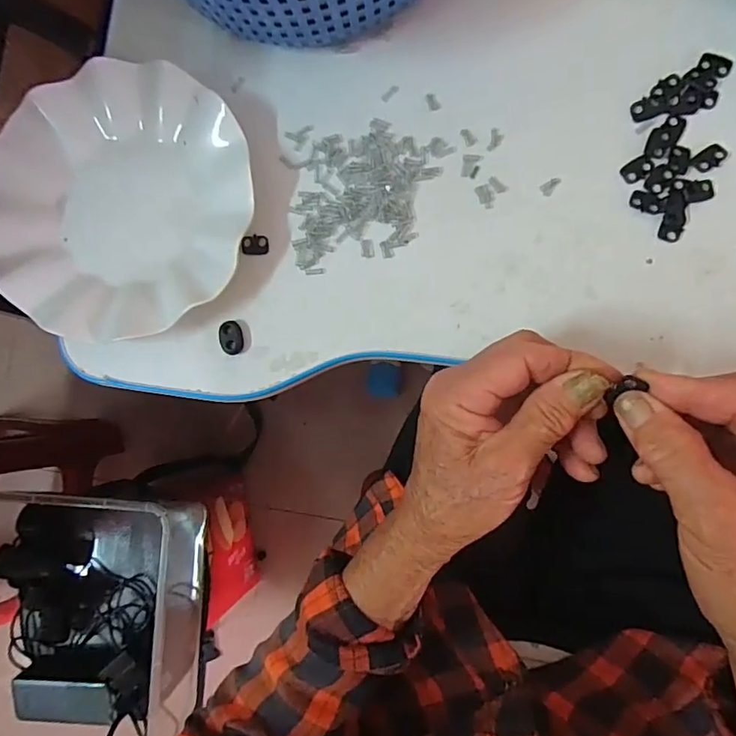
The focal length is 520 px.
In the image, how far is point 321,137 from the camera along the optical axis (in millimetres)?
342

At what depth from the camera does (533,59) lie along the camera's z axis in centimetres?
33.0

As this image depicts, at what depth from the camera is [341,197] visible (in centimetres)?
33.5

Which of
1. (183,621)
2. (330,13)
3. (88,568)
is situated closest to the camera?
(330,13)

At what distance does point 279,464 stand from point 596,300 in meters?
0.784

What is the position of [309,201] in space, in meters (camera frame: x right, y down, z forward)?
(-0.038, -0.108, 0.340)

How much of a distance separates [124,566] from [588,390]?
0.638 metres

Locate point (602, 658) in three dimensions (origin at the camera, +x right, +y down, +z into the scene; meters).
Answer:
(0.160, 0.198, 0.354)

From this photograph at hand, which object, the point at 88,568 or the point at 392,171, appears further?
the point at 88,568

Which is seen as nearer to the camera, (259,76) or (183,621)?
(259,76)

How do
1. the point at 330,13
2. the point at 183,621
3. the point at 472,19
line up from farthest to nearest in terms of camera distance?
the point at 183,621 → the point at 472,19 → the point at 330,13

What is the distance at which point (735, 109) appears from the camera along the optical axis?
0.310 metres

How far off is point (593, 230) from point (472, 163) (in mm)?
85

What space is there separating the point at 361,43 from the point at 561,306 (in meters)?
0.218

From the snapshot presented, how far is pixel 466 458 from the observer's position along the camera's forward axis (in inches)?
9.44

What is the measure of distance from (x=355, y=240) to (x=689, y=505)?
0.229 meters

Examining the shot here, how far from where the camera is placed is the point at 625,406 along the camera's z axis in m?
0.230

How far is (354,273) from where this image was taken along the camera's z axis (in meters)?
0.331

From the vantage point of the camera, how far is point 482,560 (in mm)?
515

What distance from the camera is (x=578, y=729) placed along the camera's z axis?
1.065 ft

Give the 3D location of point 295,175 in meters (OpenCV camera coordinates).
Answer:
(-0.048, -0.126, 0.343)

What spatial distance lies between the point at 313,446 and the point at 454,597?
657mm

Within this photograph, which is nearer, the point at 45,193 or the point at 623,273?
the point at 623,273
